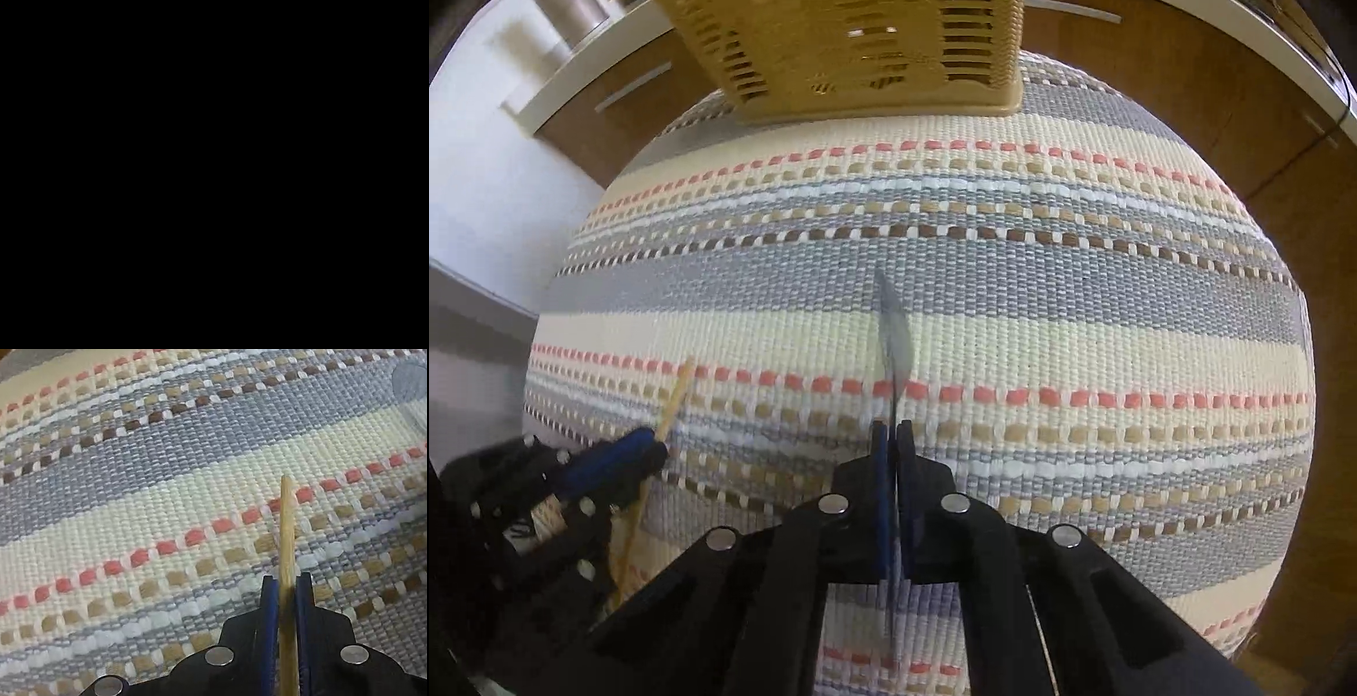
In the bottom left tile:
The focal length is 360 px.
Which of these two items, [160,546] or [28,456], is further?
[28,456]

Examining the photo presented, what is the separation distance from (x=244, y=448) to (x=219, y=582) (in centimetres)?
6.6

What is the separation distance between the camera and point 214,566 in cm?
14.6

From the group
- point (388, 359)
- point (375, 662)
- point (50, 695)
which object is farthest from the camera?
point (388, 359)

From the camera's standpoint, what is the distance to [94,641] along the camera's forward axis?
138 millimetres

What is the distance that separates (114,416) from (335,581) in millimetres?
139

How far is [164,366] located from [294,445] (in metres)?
0.092

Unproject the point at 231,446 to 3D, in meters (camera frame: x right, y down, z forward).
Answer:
(0.008, -0.036, 0.168)

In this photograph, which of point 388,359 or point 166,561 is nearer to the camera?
point 166,561

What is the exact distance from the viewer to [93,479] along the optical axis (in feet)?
0.552

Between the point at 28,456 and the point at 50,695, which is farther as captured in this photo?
the point at 28,456

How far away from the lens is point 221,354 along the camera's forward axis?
0.194m

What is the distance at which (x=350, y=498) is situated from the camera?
152mm

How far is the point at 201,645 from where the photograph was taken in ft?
0.440

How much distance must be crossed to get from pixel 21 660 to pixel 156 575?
0.257 ft

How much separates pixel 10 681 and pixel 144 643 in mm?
73

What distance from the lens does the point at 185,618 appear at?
0.456 ft

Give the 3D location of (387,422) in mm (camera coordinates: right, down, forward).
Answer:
(91, -53, 167)

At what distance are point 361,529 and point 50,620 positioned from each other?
0.145 m

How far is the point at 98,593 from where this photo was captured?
0.480 feet

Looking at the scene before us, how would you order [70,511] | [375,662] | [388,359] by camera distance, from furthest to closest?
[388,359], [70,511], [375,662]

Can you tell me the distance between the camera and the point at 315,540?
146mm

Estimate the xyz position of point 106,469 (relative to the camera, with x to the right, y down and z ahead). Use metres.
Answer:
(-0.054, -0.025, 0.170)
